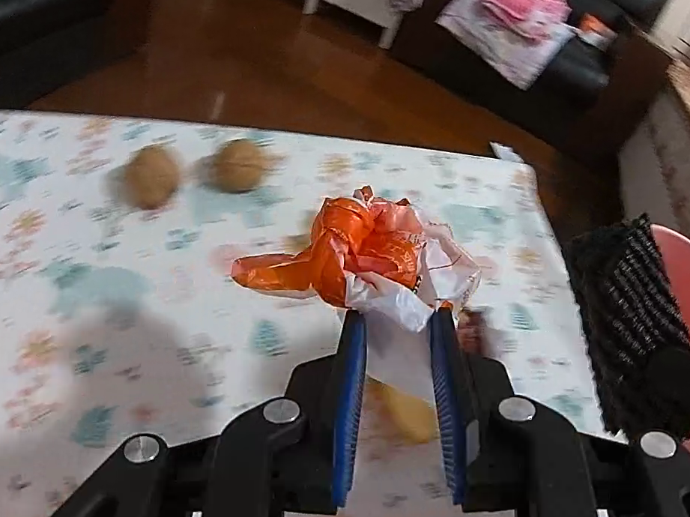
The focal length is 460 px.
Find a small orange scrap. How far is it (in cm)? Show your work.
Position in the image: (365, 232)
Edges: (231, 277), (422, 229)
Apparent size = √((422 - 231)² + (277 - 229)²) = 197 px
Real size ≈ 5.9 cm
Depth = focal length × real size / apparent size = 460 × 5.9 / 197 = 13.8 cm
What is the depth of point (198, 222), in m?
0.266
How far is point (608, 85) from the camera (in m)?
1.441
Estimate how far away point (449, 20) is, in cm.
147.9
